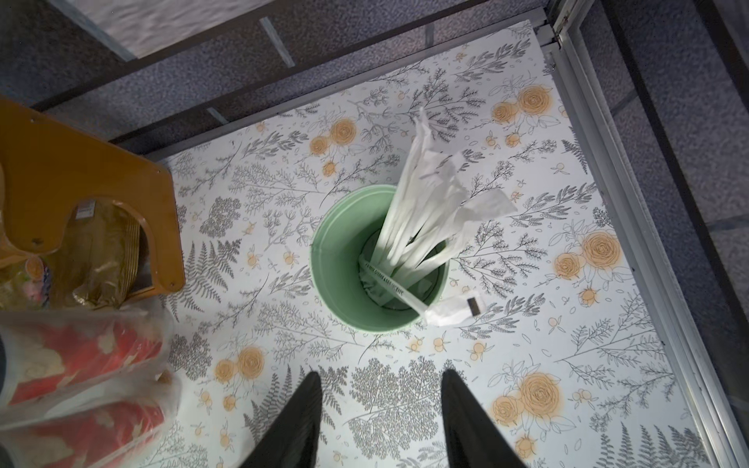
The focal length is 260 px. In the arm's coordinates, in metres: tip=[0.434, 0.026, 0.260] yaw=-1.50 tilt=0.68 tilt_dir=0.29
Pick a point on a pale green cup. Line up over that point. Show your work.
Pale green cup: pixel (355, 218)
Going straight down, the gripper lands at: (413, 319)
Error right in the picture ~ -0.045 m
Error up in the picture ~ 0.092 m
Picture right, in the arm's axes = (cos(yaw), sin(yaw)) = (cos(-1.50), sin(-1.50)) = (0.071, -0.997)
Picture up, in the arm's axes = (-sin(yaw), cos(yaw)) = (0.997, 0.071)
Move = error right * picture right + error up * picture up = -0.045 * (0.071, -0.997) + 0.092 * (0.997, 0.071) = (0.089, 0.051) m
Goal = tip + move = (0.434, 0.026) + (0.089, 0.051) = (0.523, 0.077) m
Length of the move = sqrt(0.089**2 + 0.051**2) = 0.103 m
Lined up before moving (within 0.02 m)? 0.103 >= 0.02, so no
